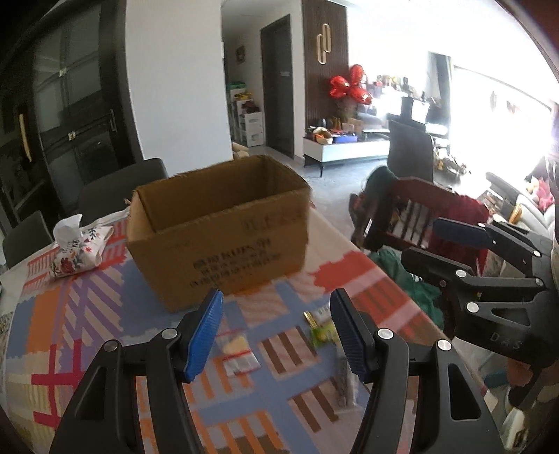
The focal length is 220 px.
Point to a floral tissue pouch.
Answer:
(79, 244)

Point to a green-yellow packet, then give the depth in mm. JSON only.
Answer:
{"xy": [323, 330], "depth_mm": 251}

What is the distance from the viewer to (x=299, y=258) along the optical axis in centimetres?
32.8

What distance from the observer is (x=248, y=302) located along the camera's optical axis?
0.993ft

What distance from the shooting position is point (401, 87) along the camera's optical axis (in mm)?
2322

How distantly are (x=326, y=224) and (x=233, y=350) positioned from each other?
12.16 inches

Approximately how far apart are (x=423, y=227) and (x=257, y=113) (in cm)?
333.0

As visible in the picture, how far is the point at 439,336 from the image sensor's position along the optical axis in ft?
0.739

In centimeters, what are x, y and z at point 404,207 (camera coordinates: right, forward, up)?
(39.5, 57.6, 9.3)

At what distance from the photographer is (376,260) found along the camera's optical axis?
0.506 m

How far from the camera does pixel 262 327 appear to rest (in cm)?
27.2

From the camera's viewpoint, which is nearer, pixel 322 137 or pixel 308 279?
pixel 308 279

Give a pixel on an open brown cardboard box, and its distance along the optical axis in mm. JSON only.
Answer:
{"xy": [224, 234], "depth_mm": 237}

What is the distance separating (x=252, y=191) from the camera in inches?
14.98

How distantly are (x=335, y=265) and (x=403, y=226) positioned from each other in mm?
335

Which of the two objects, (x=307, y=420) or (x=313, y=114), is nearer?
(x=307, y=420)

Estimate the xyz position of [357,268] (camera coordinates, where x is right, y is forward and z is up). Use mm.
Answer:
(137, 343, -52)

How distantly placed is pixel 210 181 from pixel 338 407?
0.371 metres

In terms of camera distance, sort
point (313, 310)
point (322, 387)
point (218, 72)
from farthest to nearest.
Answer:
point (218, 72), point (313, 310), point (322, 387)

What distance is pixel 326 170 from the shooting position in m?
2.444
